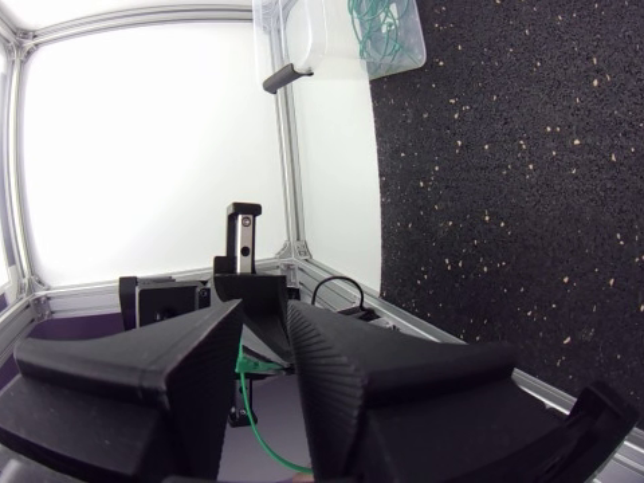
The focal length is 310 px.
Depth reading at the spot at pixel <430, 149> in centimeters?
About 36 centimeters.
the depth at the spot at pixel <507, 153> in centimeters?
About 26 centimeters.
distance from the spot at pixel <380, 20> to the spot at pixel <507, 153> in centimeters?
About 20 centimeters.
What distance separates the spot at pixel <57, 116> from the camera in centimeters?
About 50 centimeters.
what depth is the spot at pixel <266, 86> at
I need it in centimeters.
About 35 centimeters.
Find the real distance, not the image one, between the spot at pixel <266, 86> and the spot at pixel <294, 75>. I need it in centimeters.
About 8 centimeters.
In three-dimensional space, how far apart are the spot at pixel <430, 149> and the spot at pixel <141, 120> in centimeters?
About 66 centimeters.
